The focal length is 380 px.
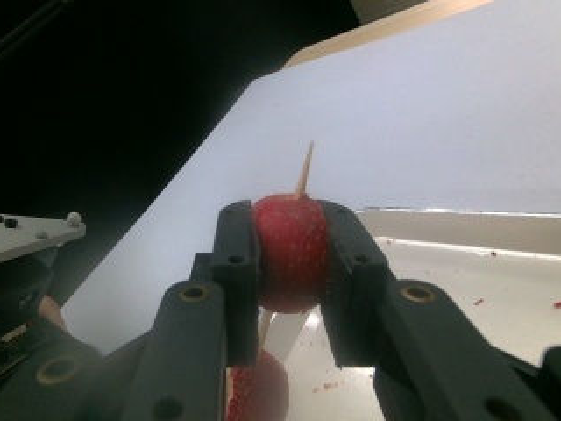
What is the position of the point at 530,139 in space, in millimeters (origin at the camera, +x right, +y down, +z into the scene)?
(132, -38, 212)

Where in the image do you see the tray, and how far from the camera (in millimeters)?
(489, 237), 178 millimeters

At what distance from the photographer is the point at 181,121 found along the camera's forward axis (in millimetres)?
1099

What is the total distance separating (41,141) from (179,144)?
0.360m

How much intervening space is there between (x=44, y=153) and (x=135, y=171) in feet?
0.744

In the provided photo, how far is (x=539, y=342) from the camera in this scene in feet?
0.476

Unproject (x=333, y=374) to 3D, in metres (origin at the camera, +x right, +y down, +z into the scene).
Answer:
(0.025, 0.077, 0.181)

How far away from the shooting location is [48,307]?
175 mm

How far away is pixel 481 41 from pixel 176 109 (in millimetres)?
929

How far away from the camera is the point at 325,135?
34.1 centimetres

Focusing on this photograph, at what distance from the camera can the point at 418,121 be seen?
0.914ft

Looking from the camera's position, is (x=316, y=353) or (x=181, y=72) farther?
(x=181, y=72)

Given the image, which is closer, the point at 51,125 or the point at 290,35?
the point at 51,125

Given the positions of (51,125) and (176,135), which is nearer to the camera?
(51,125)

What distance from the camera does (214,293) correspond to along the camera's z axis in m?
0.068

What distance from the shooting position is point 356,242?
8.4cm

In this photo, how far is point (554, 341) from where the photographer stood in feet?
0.468
